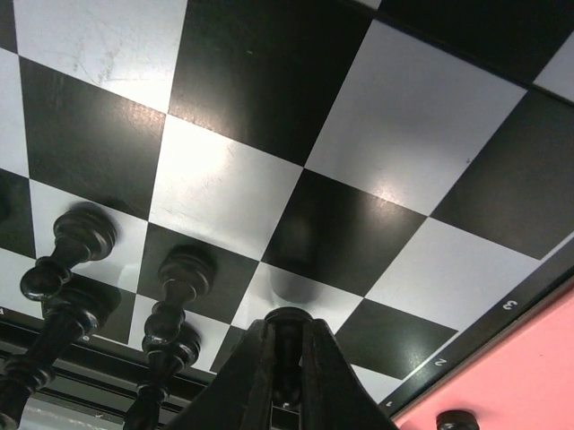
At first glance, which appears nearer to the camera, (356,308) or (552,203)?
(552,203)

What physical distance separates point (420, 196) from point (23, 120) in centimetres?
9.2

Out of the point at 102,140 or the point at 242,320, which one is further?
the point at 242,320

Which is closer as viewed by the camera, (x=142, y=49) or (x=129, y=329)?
(x=142, y=49)

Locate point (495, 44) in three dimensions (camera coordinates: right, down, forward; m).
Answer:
(0.036, -0.029, 0.060)

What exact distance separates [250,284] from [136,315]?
45 mm

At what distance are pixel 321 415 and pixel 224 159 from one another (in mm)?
54

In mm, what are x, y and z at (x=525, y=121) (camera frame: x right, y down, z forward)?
(46, -18, 67)

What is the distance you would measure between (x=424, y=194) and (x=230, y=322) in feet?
0.238

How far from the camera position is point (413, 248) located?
88 mm

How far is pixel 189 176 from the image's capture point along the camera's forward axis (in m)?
0.083

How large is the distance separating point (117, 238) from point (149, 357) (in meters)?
0.044

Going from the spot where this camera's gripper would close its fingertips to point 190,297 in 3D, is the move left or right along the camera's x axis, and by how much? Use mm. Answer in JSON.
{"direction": "left", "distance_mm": 27}

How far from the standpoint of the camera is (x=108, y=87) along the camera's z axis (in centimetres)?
7.3

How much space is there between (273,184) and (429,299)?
0.181ft

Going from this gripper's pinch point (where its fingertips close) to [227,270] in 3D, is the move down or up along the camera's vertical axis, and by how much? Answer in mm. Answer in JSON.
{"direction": "up", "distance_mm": 18}

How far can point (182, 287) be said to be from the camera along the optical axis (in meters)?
0.092

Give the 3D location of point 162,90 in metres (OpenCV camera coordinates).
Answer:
(-0.026, -0.025, 0.072)

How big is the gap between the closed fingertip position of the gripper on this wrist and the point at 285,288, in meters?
0.014

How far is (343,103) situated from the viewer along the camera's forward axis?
0.226 feet

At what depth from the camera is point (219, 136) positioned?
7.6 cm

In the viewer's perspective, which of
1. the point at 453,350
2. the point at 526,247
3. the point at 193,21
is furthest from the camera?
the point at 453,350

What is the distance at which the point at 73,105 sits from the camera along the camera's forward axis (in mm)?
76

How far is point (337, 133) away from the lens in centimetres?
7.3

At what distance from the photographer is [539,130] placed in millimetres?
68

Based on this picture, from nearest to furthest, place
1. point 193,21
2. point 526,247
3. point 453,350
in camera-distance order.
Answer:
point 193,21, point 526,247, point 453,350

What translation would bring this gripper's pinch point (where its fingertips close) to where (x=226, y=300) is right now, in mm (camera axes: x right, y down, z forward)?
(-20, -7, 12)
